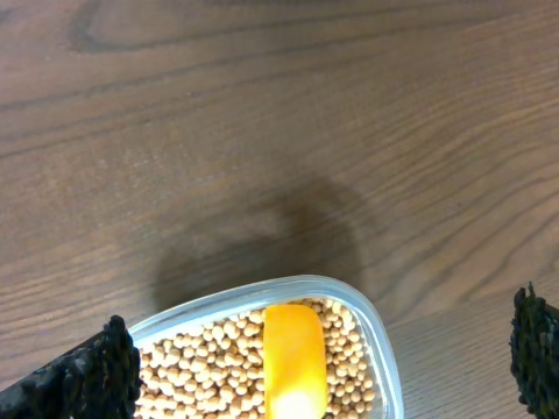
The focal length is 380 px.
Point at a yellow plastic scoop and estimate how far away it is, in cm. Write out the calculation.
Position in the image: (296, 393)
Edges: (263, 361), (325, 361)
Span in pixels = 325 − 263 = 62 px
Real span ≈ 3.2 cm
Depth = focal length × real span ÷ span in pixels = 380 × 3.2 ÷ 62 = 19.6 cm
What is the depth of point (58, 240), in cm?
25.9
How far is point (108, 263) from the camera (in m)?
0.262
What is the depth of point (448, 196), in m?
0.286
